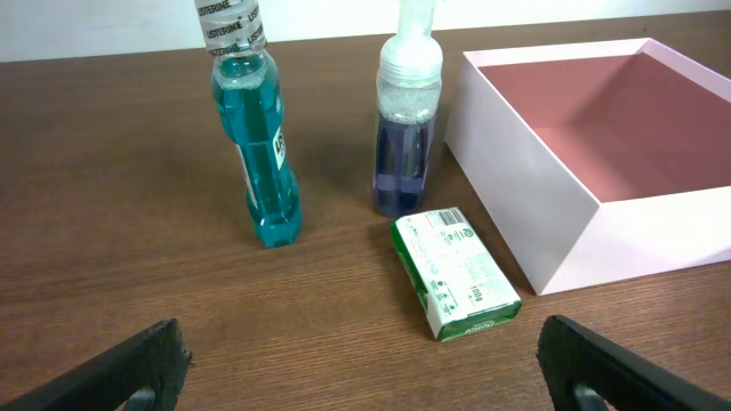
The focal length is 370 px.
Vertical direction of the soap box at [471, 300] from the blue mouthwash bottle at [244, 79] in the frame: down
To line up with the gripper, the soap box at [471, 300] must be moved to the left in this image.
Moving the blue mouthwash bottle at [244, 79] over to the plastic bottle at [409, 70] requires a horizontal shift in the frame to the right.
In image terms, the vertical direction the soap box at [471, 300] must move to reach the plastic bottle at [409, 70] is up.
